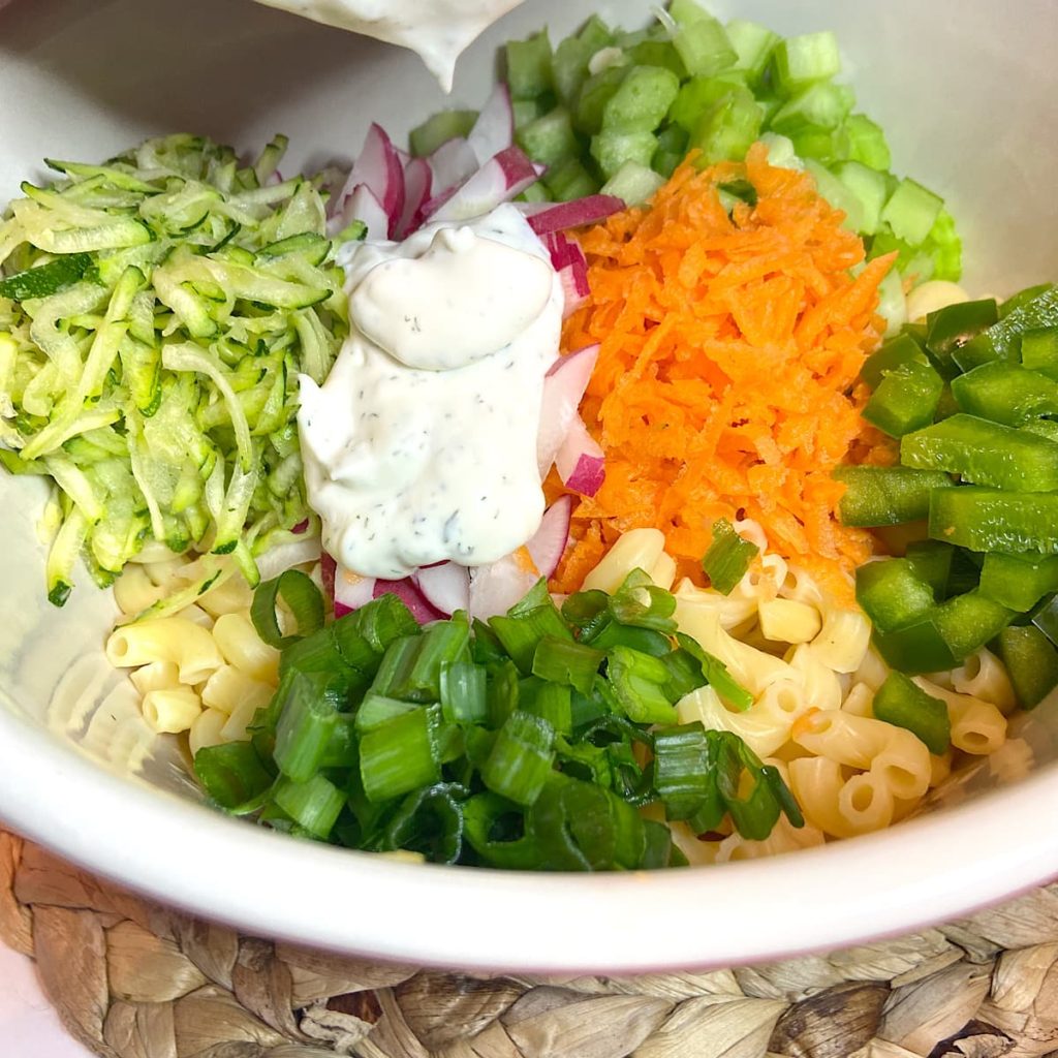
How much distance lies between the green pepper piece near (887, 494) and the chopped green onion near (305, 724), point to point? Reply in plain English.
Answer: Looks like 12.7cm.
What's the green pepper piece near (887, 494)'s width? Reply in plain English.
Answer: Best guess: 1.2cm.
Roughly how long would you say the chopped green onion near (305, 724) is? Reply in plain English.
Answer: 1.8cm or so.
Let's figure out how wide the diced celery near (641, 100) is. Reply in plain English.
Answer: roughly 1.3cm
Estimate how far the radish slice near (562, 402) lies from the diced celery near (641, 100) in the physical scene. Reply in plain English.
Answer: They're about 8.0cm apart.
